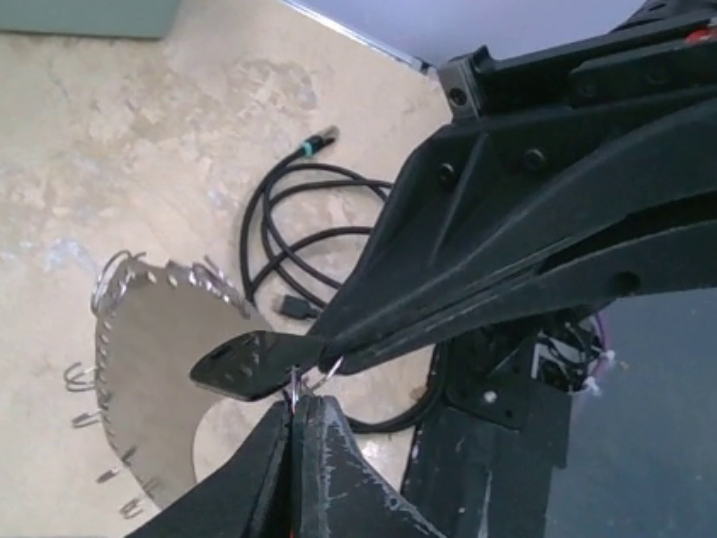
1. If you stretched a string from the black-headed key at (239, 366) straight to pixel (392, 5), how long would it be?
about 64.2 centimetres
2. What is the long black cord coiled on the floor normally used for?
connecting electronic devices
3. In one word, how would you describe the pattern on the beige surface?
mottled
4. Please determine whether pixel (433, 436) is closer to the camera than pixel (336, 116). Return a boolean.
true
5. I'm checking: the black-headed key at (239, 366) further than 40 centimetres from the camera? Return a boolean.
false
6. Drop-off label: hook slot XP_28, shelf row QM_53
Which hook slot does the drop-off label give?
hook slot XP_28
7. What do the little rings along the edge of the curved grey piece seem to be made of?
They seem to be made of metal.
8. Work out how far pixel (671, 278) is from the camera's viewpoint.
about 18.7 centimetres
